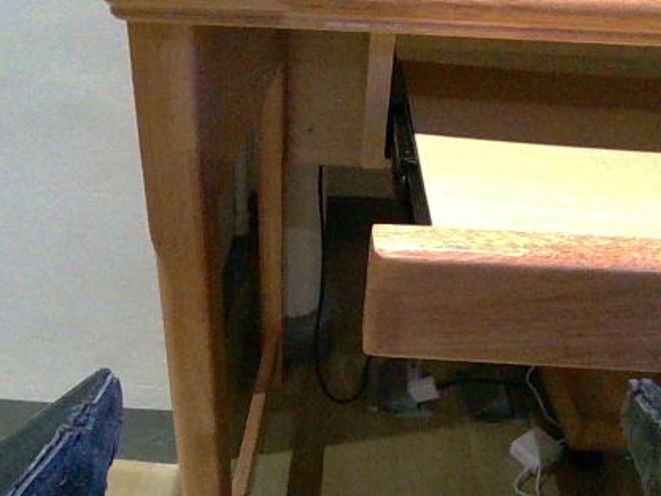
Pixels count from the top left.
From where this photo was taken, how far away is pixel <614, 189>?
30.2cm.
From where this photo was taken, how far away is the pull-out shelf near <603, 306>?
21.3cm.
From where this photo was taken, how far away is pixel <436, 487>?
93.3cm.
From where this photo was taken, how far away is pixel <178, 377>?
47.1cm.
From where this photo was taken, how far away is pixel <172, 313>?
44.1cm.
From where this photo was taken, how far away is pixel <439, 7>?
31.1cm.
